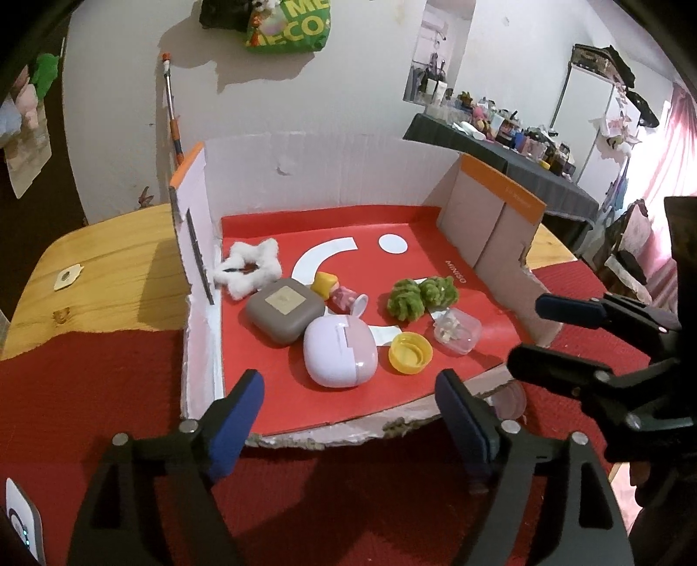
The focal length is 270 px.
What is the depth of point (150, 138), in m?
0.790
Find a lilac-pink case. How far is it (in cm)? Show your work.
Position in the image: (340, 352)
Edge pixels: (303, 352), (376, 350)
Size in pixels = sqrt((376 - 303)^2 + (352 - 350)^2) = 73 px
Real size ≈ 4.5 cm
Depth = focal length * real size / size in pixels = 270 * 4.5 / 73 = 16.6 cm
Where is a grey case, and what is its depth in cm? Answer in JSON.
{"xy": [285, 311], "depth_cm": 17.8}
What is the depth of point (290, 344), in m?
0.183
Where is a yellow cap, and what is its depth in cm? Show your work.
Position in the image: (411, 352)
Edge pixels: (394, 338), (424, 368)
Size in pixels = sqrt((424 - 394)^2 + (368 - 338)^2) = 42 px
Real size ≈ 3.0 cm
Depth = focal length * real size / size in pixels = 270 * 3.0 / 42 = 19.3 cm
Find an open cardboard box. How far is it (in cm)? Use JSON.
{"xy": [326, 174], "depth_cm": 24.1}
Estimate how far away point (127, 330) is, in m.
0.165
